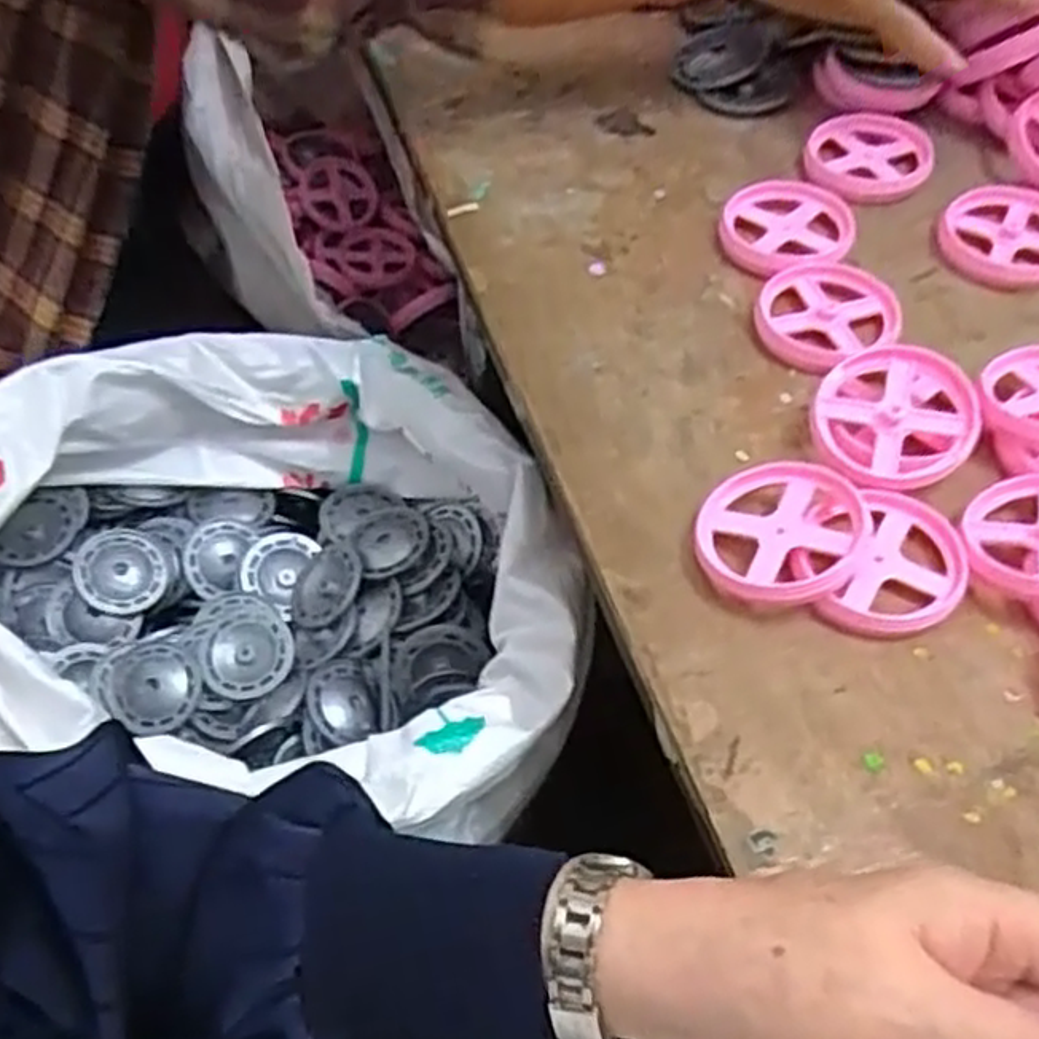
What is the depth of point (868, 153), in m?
0.526
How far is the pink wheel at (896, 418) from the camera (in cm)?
41.9
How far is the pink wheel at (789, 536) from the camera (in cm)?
39.5
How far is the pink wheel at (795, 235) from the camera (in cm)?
50.6
